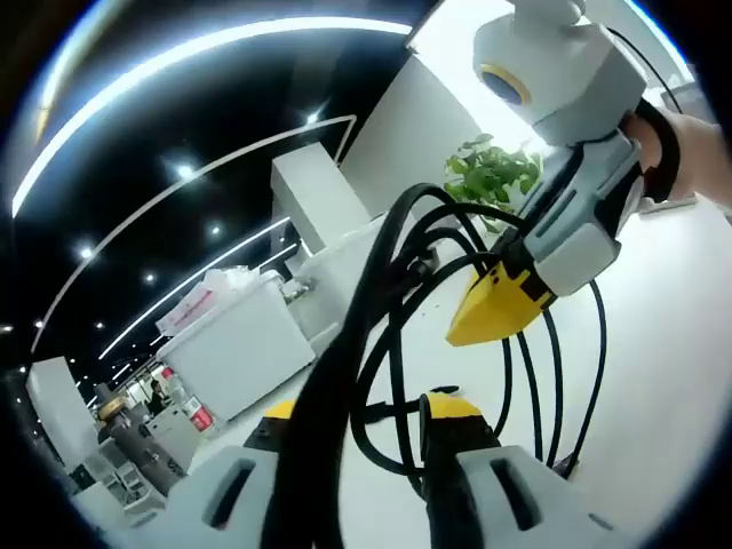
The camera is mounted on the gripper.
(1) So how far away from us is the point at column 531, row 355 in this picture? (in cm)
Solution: It's 19.9 cm away.
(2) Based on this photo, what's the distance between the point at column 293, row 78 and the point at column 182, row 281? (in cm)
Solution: Straight line: 411.2 cm.
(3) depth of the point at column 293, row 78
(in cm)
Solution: About 170.4 cm.
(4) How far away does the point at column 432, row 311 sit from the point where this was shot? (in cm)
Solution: Approximately 47.4 cm.
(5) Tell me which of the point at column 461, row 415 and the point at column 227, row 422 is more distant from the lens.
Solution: That's the point at column 227, row 422.
